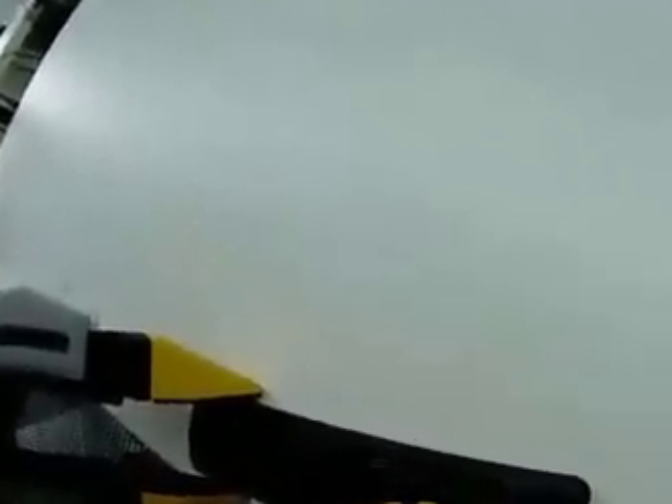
| the broad white tabletop seen at (538, 129) depth value | 139 millimeters |
| the remote seen at (376, 466) vs the spot at (327, 7) nearer camera | The remote seen at (376, 466) |
| depth to the spot at (599, 241) | 119 millimeters |
| camera-to-spot at (94, 288) distance | 247 millimeters |
| d(the remote seen at (376, 466), the broad white tabletop seen at (538, 129)) | 130 millimeters |
| depth of the spot at (577, 147) | 131 millimeters |
| the spot at (227, 317) depth from viewpoint | 182 millimeters |
